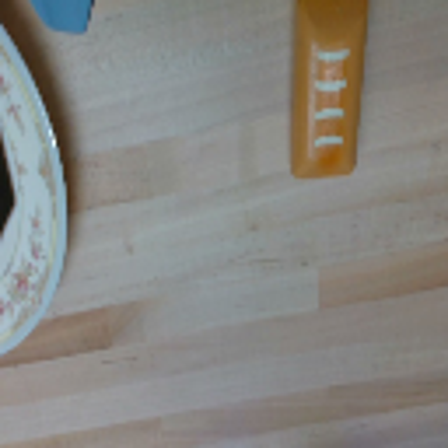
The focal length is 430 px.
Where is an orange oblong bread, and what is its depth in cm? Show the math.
Pixel: (330, 36)
Endpoints: (297, 87), (360, 90)
Span in the image = sqrt((360 - 297)**2 + (90 - 87)**2) = 63 px
Real span ~ 4.3 cm
Distance from the camera = focal length * real span / span in the image = 430 * 4.3 / 63 = 29.3 cm
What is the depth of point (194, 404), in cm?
44.0
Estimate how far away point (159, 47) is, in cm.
31.4
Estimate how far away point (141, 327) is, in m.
0.41
